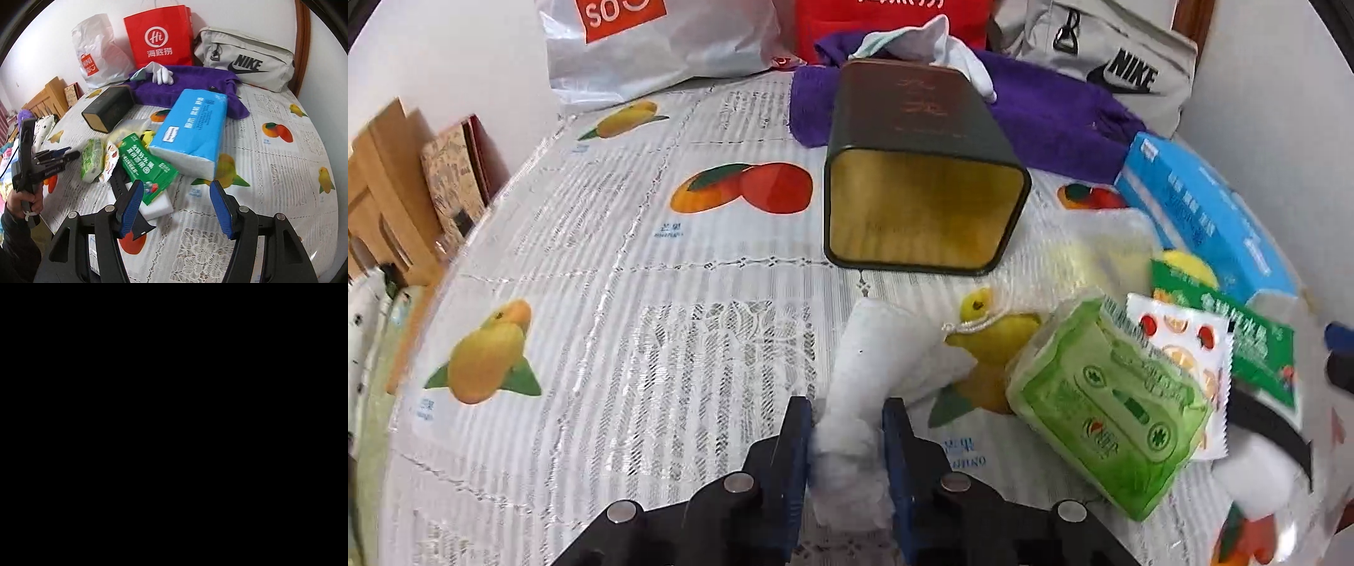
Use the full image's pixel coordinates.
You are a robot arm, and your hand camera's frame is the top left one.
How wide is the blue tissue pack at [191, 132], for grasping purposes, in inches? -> ~3.4 in
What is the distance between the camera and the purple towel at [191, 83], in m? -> ~0.380 m
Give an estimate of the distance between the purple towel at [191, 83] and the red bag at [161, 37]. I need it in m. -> ~0.214 m
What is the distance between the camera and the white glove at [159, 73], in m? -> ~0.368 m
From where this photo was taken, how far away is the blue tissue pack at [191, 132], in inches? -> ~6.8 in
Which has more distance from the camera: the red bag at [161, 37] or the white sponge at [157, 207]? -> The red bag
